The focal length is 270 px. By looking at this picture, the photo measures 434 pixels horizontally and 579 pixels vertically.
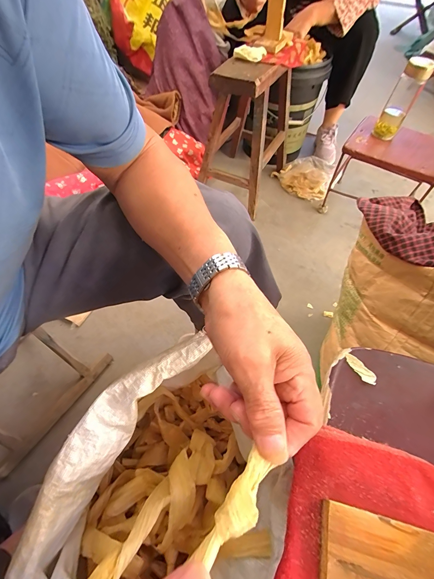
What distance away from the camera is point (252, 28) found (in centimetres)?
100.1

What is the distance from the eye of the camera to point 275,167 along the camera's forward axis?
1.219m

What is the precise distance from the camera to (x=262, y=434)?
0.180 meters

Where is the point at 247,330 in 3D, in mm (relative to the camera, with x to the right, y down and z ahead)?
(21, 28, 190)

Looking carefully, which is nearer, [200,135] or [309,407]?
[309,407]

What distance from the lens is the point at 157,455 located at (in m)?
0.442

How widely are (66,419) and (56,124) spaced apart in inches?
23.88

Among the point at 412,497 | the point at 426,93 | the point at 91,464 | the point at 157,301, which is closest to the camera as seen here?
the point at 412,497

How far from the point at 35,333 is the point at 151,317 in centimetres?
28.5

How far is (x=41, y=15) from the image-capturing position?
17.2cm

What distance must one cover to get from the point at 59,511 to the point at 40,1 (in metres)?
0.413

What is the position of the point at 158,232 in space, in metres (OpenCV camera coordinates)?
(-0.060, -0.058, 0.281)

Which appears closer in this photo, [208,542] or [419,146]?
[208,542]

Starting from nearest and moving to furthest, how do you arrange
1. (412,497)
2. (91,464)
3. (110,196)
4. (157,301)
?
1. (412,497)
2. (91,464)
3. (110,196)
4. (157,301)

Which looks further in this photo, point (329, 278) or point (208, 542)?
point (329, 278)

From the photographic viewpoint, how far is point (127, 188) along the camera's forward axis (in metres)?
0.306

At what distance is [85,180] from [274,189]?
75.7 cm

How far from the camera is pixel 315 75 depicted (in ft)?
3.141

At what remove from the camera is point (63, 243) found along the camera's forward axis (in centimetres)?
36.4

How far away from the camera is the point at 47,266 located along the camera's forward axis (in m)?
0.365

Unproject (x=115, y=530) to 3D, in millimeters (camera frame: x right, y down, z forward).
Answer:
(-129, 303, 346)

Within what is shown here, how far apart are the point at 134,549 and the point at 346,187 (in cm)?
136.7

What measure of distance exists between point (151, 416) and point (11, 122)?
1.415ft
